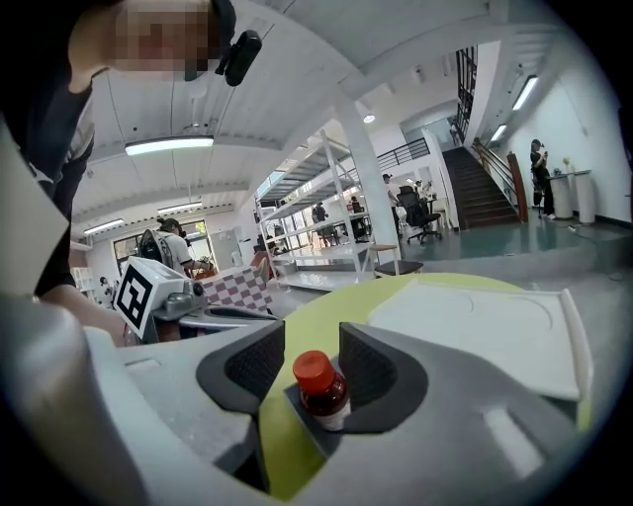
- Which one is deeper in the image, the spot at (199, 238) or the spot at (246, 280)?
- The spot at (199, 238).
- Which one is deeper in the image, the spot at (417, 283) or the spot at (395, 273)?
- The spot at (395, 273).
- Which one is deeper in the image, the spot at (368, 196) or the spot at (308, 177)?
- The spot at (308, 177).
